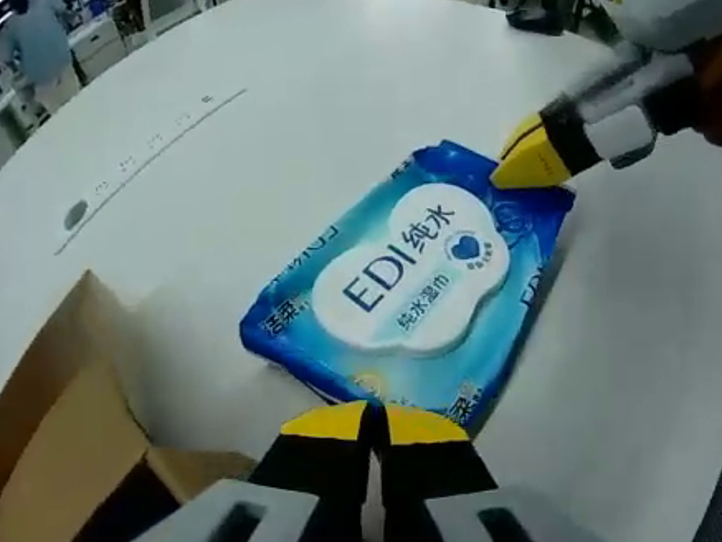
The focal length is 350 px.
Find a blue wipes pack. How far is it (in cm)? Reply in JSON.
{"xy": [405, 306], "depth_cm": 15.6}
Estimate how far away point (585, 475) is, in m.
0.129
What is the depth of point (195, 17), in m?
0.700
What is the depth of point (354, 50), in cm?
40.5
